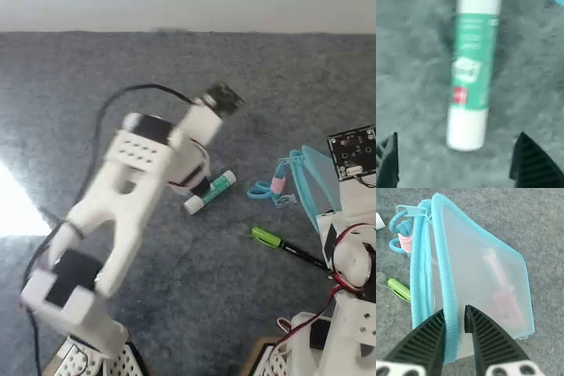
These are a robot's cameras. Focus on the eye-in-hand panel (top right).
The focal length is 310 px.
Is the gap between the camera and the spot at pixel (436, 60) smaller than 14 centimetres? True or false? false
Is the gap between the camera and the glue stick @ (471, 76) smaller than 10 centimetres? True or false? false
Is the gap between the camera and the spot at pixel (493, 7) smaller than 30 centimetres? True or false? true
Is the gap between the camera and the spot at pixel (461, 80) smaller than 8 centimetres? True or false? false
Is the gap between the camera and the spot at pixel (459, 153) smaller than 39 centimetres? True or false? true
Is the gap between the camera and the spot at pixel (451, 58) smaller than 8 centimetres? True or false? false
